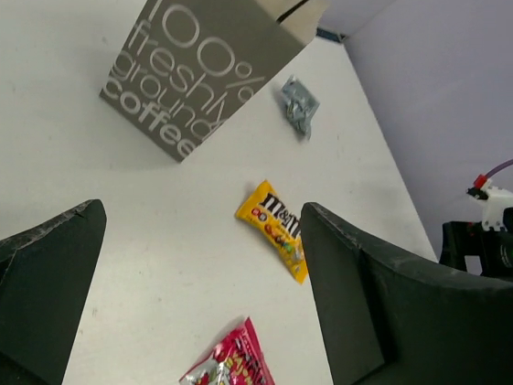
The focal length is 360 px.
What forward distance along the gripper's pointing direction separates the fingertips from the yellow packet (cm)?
16.8 cm

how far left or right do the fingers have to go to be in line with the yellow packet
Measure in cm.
6.6 cm to the right

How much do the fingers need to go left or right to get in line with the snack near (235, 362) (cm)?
2.8 cm to the right

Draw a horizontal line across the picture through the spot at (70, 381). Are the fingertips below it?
no

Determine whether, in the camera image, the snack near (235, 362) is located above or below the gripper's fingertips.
below

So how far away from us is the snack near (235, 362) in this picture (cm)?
36.6 cm

